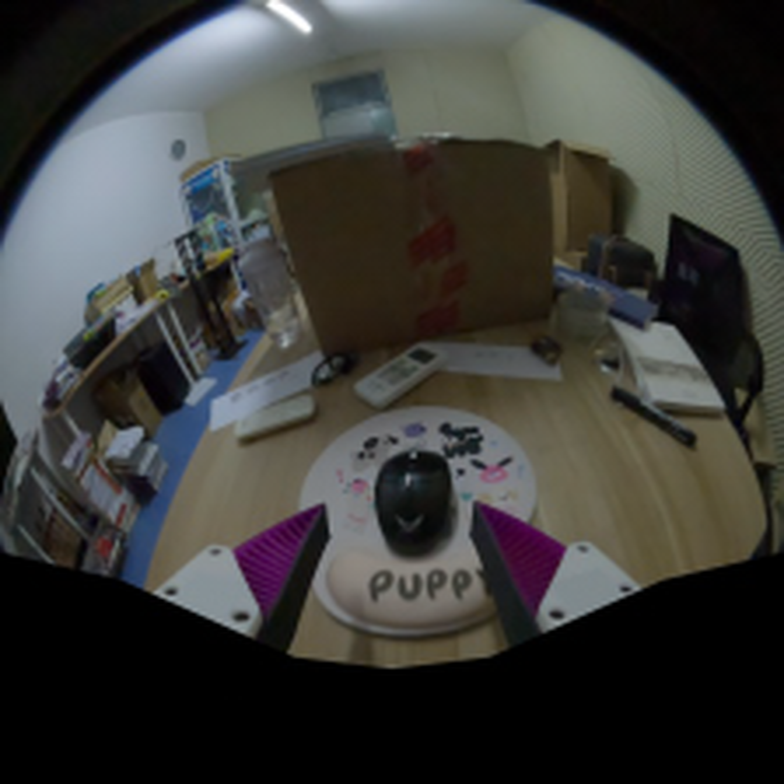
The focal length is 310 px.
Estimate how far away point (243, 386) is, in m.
0.493
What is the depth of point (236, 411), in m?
0.441
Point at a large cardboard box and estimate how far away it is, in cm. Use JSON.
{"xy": [390, 246], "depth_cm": 39.9}
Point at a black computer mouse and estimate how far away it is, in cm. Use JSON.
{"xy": [414, 502], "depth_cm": 23.3}
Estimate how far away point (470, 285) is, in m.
0.451
